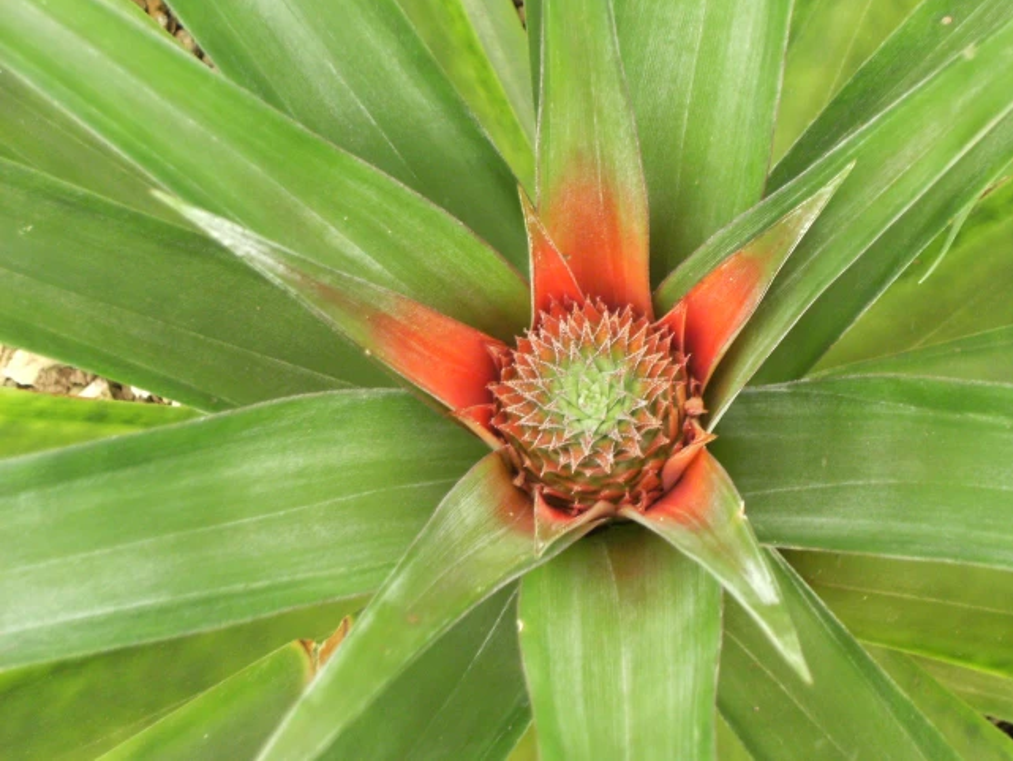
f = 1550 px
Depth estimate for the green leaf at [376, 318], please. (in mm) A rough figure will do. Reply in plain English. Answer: The z-distance from the camera to the green leaf at [376, 318] is 409 millimeters.
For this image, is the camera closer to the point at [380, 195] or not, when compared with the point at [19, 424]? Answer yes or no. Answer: yes
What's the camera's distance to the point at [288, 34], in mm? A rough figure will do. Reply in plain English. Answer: The distance from the camera to the point at [288, 34] is 476 millimeters.
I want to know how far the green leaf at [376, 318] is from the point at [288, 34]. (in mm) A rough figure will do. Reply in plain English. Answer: Measured in 3D, the distance from the green leaf at [376, 318] to the point at [288, 34] is 116 millimeters.
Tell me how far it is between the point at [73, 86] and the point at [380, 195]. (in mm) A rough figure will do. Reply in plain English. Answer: Measured point to point, the point at [73, 86] and the point at [380, 195] are 87 millimeters apart.
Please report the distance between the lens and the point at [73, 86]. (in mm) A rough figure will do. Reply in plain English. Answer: Measured from the camera, the point at [73, 86] is 412 millimeters away.
